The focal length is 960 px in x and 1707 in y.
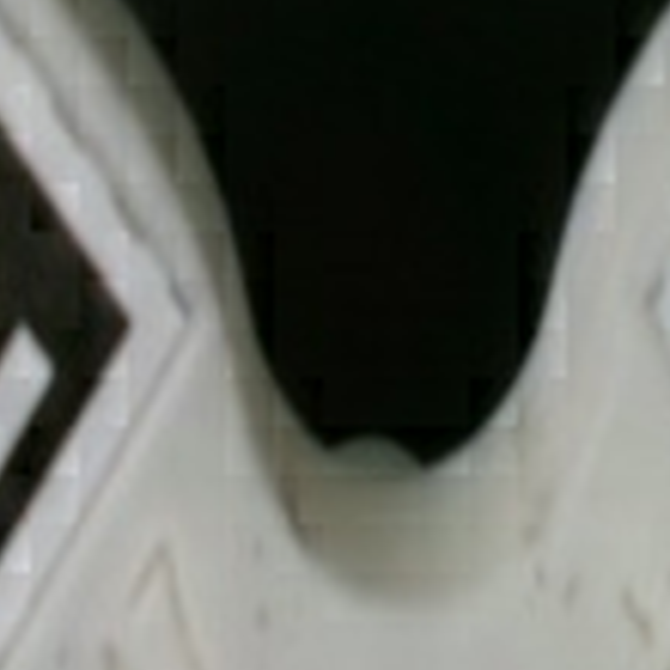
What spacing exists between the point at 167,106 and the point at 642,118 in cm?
3.3

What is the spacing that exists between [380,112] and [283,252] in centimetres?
1.3

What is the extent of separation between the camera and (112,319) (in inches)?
2.42

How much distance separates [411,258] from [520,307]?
0.041 feet

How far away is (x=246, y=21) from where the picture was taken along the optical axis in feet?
0.32

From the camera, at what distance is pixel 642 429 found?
0.212 ft

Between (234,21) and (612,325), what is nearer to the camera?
(612,325)

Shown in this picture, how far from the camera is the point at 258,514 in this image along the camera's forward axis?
0.211 ft

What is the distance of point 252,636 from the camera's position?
0.07 metres

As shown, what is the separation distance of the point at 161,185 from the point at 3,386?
13 millimetres

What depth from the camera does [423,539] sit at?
7.0 centimetres

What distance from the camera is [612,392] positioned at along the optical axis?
2.52 inches

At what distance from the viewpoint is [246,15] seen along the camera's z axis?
98 mm

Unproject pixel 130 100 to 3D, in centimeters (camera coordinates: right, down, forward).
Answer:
(-1.3, -0.8, 6.1)

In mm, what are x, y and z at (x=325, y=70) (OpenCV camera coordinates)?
(-1, -15, 99)

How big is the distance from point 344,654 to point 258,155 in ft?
0.14

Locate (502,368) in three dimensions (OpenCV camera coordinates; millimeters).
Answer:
(19, 2, 106)

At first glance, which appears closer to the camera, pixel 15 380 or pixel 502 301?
pixel 15 380

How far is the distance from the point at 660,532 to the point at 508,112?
41mm

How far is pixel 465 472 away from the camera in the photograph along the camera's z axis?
7.1 cm

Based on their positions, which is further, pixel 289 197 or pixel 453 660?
pixel 289 197
